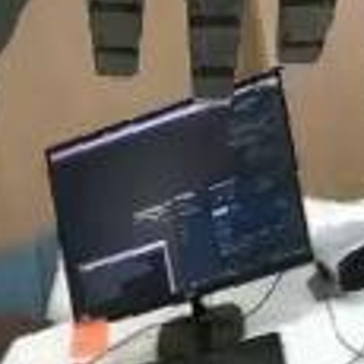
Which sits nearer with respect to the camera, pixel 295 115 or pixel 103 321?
pixel 103 321

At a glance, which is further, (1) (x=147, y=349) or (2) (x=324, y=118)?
(2) (x=324, y=118)

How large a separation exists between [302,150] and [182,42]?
0.85 m

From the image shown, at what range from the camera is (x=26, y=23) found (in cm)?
256.4

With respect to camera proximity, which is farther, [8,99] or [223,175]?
[8,99]

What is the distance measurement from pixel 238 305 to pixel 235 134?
0.32 meters

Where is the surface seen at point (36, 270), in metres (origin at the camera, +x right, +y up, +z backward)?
(-0.866, -0.399, -2.568)

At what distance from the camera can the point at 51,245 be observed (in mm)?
2582

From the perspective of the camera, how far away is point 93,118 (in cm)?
260.6

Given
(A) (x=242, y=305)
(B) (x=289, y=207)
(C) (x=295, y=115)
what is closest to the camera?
(B) (x=289, y=207)

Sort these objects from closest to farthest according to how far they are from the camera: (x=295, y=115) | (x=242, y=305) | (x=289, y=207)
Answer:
(x=289, y=207)
(x=242, y=305)
(x=295, y=115)

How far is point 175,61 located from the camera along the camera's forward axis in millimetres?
2622

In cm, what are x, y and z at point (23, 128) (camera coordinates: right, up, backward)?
(-93.3, 23.7, -258.8)

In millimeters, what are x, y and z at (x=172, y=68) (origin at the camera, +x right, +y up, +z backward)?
(-56, 508, -2622)

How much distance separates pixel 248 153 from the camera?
0.94m

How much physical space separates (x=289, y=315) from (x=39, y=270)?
1.97m

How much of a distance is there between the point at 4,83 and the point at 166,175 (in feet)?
6.41

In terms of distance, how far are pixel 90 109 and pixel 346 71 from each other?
1511 millimetres

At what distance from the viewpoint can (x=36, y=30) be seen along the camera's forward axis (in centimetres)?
256.8

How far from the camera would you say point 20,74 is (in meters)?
2.58

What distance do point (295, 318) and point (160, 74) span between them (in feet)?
6.17

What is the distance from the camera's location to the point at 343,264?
3.208 ft

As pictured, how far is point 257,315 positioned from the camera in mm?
976
